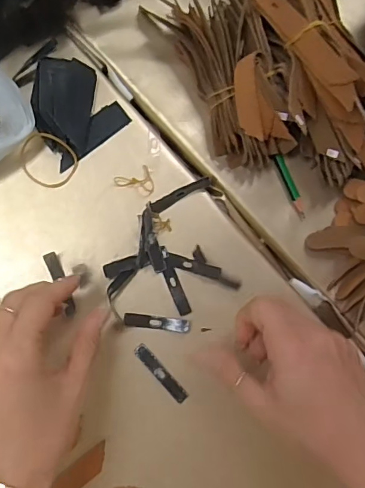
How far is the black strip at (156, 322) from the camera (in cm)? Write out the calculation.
Endpoints: (122, 319), (190, 327)
Actual size ≈ 5.4 cm
Size in pixels = √((190 − 122)² + (327 − 319)²) = 68 px
Focal length ≈ 460 px
Depth = focal length × actual size ÷ size in pixels = 460 × 5.4 ÷ 68 = 36.5 cm
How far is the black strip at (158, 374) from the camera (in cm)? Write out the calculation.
Endpoints: (137, 346), (185, 401)
Actual size ≈ 5.6 cm
Size in pixels = √((185 − 137)² + (401 − 346)²) = 73 px
Depth = focal length × actual size ÷ size in pixels = 460 × 5.6 ÷ 73 = 35.3 cm
